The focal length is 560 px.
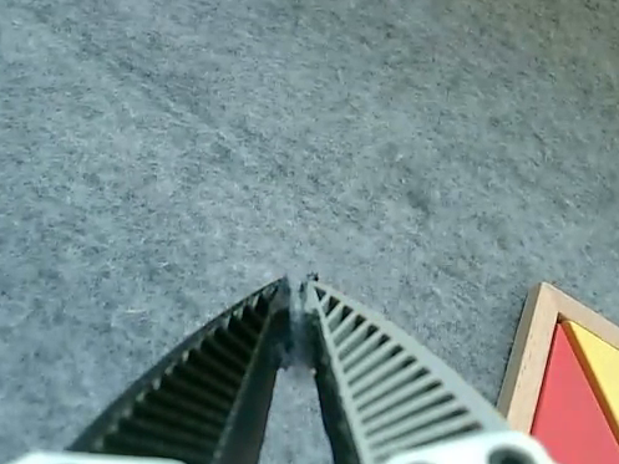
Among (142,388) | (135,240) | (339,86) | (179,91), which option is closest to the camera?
(142,388)

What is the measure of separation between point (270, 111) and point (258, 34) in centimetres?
4.1

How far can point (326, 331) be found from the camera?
113mm

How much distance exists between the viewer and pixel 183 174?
0.651 ft

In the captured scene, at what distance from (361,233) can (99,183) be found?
0.093 metres

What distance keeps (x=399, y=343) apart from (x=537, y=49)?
0.251 m

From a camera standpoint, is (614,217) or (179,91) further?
(614,217)

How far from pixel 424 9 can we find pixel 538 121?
3.18 inches

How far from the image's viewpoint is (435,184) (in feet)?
0.759

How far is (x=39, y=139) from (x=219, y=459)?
0.146 meters

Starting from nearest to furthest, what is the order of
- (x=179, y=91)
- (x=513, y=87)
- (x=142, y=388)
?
(x=142, y=388) < (x=179, y=91) < (x=513, y=87)

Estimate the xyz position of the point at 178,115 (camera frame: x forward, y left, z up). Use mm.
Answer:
(208, 48, 43)

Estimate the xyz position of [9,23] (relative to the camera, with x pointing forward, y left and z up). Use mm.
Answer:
(205, 109, 76)

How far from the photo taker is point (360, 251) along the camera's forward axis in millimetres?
206

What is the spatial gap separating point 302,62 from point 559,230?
133mm

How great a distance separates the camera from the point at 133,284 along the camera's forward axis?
17.7cm

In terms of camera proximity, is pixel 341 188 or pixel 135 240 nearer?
pixel 135 240

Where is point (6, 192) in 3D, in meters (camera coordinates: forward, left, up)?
(0.178, 0.094, 0.013)

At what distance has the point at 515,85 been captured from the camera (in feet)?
0.910

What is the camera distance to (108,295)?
0.173m

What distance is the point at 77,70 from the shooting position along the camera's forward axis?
20.4 centimetres

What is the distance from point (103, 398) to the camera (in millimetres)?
160

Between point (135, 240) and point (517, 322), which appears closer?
point (135, 240)
